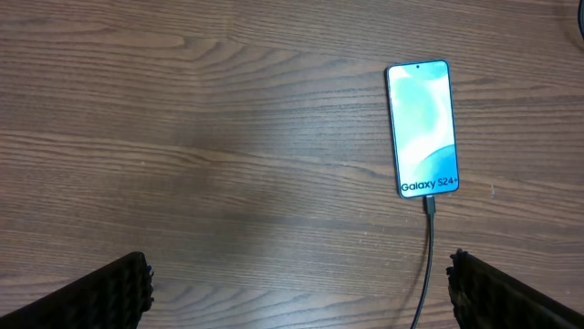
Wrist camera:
By my estimate, the point at 386,95 is 35.1 cm from the camera.
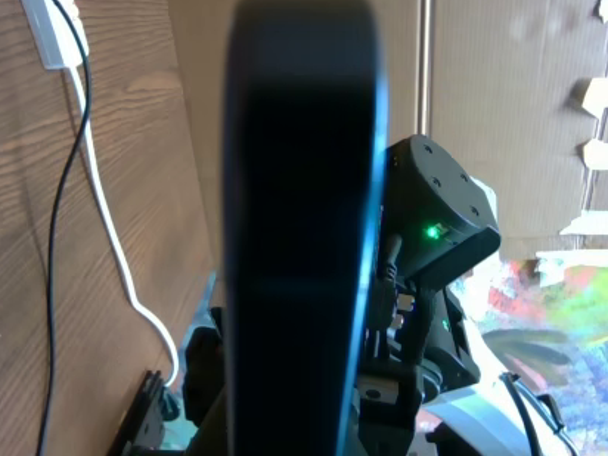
By my estimate, the point at 61,197 is 46.7 cm from the camera.
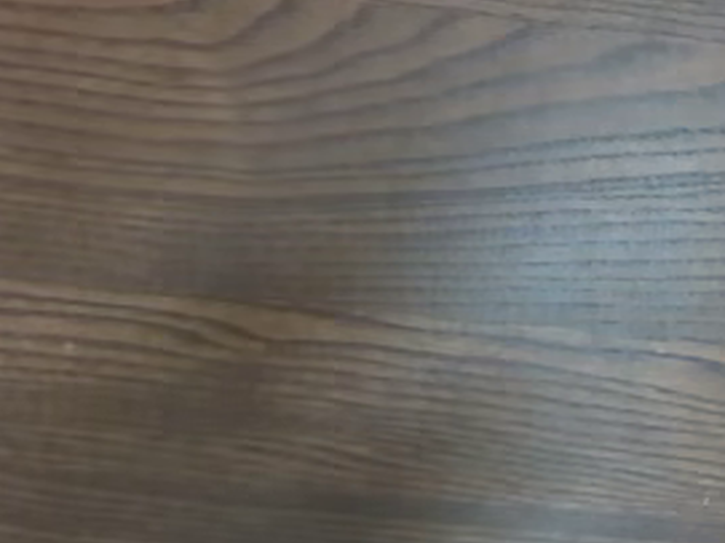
By my estimate, the point at 260,52 is 35.4 cm from the camera.
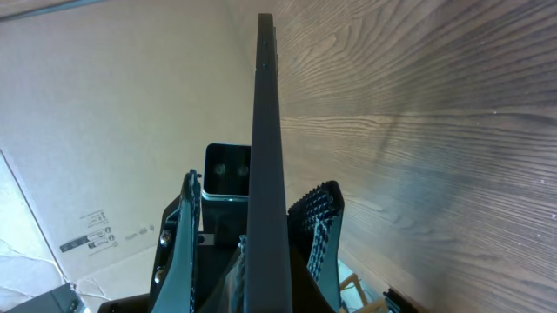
By my estimate, the point at 404,209 is 41.3 cm from the camera.
